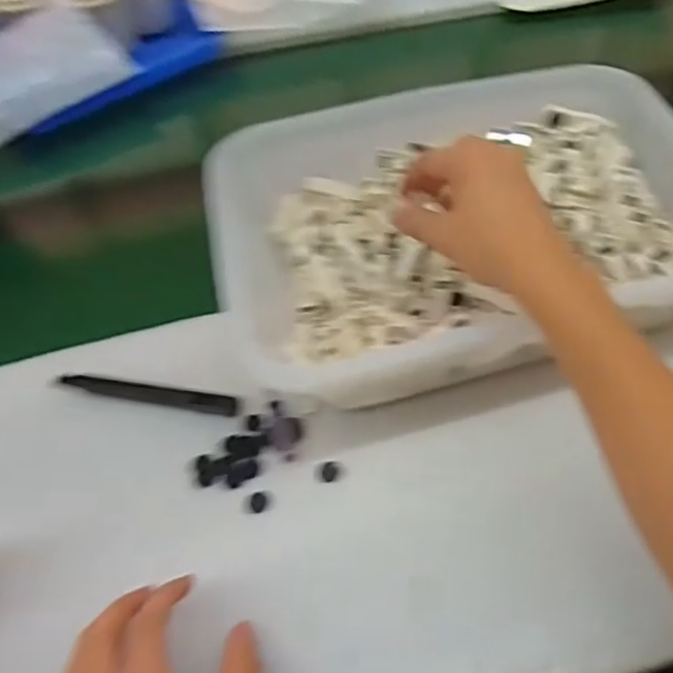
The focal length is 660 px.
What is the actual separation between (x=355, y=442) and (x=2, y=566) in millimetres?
223

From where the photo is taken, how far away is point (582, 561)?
369mm

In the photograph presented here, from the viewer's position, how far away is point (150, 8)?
0.837 metres

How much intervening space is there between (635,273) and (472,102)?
214 millimetres

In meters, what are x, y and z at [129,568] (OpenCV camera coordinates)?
(-0.127, 0.156, 0.471)

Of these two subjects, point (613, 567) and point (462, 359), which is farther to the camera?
point (462, 359)

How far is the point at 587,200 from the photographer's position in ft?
1.700

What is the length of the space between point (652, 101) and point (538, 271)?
269 millimetres

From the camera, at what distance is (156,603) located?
37.0 cm

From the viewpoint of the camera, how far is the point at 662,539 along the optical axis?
0.282 m

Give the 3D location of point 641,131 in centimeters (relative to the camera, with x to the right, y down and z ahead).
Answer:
(25.4, -16.9, 51.4)

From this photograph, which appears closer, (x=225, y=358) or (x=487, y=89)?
(x=225, y=358)

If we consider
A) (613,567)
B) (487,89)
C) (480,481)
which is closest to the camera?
(613,567)

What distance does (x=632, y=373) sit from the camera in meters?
0.303

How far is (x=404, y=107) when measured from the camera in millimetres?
567

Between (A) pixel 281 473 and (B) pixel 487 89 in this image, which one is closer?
(A) pixel 281 473

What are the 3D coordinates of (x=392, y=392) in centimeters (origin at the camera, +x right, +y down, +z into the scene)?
(4.2, 3.9, 44.3)

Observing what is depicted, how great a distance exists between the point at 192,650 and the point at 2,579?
13.7cm

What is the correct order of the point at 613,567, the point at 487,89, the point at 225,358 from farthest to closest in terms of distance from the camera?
1. the point at 487,89
2. the point at 225,358
3. the point at 613,567

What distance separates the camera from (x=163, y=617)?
1.202ft

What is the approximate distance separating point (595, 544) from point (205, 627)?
234 millimetres

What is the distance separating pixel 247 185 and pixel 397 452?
0.221m

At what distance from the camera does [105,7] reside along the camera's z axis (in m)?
0.822
